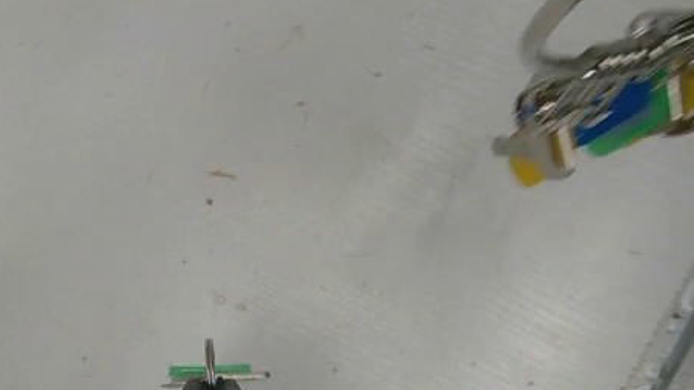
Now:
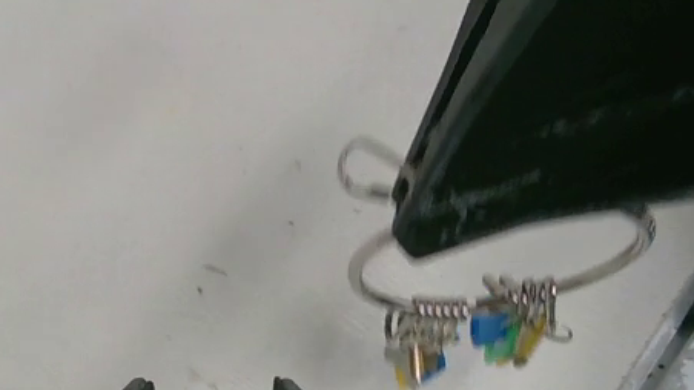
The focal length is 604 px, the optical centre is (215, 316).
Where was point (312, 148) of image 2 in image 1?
[312, 7]
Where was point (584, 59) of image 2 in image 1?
moved
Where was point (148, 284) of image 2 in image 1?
[150, 205]
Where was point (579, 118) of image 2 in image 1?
moved
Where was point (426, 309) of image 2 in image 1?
moved
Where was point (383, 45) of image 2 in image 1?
out of view
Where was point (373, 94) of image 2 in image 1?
out of view
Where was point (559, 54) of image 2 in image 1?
moved
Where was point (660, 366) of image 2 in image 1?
out of view
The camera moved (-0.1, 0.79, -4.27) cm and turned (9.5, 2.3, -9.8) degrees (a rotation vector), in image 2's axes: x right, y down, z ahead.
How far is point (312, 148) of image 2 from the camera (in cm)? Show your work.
In image 1: (312, 7)
Lens distortion: small
Corrected for the turn = (312, 7) rotated by (-9.5, -2.3, 9.8) degrees = (321, 143)
Disparity in x = 321 - 312 = 9 px, too small to triangulate
Estimated depth ≈ 39.6 cm
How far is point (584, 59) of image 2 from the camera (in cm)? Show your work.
In image 1: it moved, so can't triangulate
Estimated depth ≈ 10.6 cm
